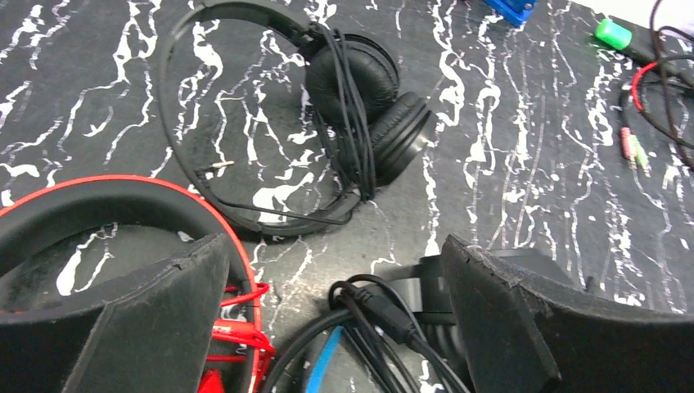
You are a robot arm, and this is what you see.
* **lateral correction for the black headphones at 379,120:** right
* **the black headphones at 379,120 camera range:** 22.7 cm
